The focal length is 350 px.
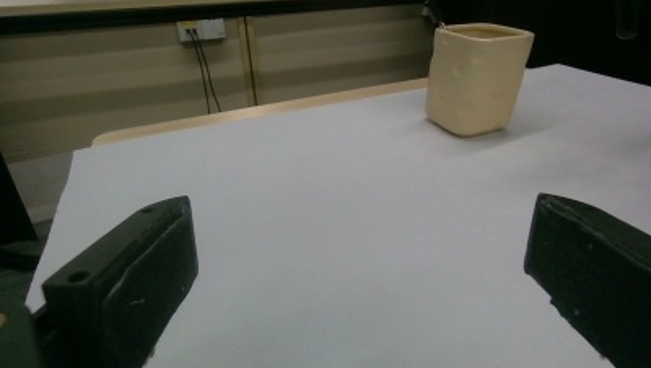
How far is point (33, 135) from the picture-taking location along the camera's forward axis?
1.273 meters

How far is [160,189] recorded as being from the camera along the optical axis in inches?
13.00

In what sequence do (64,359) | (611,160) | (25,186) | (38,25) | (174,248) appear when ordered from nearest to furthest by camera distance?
1. (64,359)
2. (174,248)
3. (611,160)
4. (38,25)
5. (25,186)

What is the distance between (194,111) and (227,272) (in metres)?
1.384

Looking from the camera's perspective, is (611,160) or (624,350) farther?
(611,160)

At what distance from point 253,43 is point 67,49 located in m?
0.650

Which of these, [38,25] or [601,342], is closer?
[601,342]

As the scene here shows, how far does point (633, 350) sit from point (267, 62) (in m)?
1.603

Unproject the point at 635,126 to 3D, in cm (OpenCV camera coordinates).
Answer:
(37.5, -7.0, 42.3)

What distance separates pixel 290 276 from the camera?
23.8cm

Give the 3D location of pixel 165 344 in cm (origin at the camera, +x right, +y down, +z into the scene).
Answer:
(-9.0, 9.0, 19.7)

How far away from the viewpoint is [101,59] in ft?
4.103

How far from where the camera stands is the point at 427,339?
7.75 inches

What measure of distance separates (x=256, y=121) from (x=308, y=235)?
23.5 centimetres

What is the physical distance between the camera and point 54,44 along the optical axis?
1.173 m

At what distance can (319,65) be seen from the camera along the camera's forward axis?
164.3 cm

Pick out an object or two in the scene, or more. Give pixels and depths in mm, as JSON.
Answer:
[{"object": "cup", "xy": [476, 75], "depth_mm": 362}]

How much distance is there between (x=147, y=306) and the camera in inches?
2.78
